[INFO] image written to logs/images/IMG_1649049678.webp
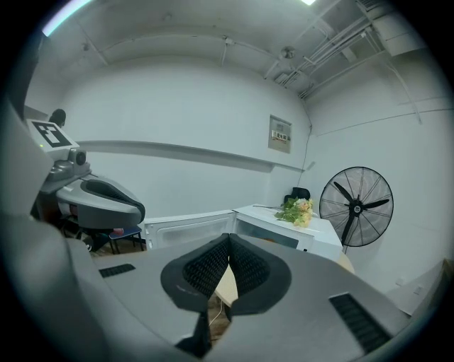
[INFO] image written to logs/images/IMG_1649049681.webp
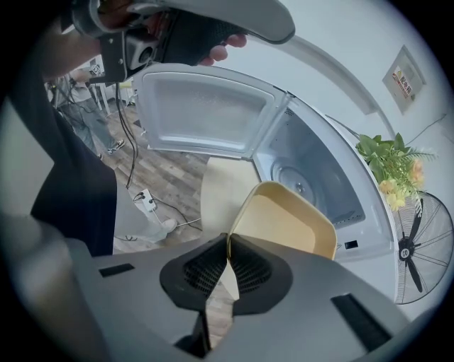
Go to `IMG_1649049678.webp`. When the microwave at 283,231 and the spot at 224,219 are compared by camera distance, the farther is the spot at 224,219.
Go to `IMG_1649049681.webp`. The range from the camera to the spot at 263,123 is 10.6 inches.
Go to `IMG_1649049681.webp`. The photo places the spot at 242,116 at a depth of 9.9 inches.
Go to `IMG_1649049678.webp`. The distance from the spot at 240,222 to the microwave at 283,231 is 9.3 inches.
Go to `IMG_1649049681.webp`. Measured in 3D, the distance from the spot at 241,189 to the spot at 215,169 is 4.1 inches.
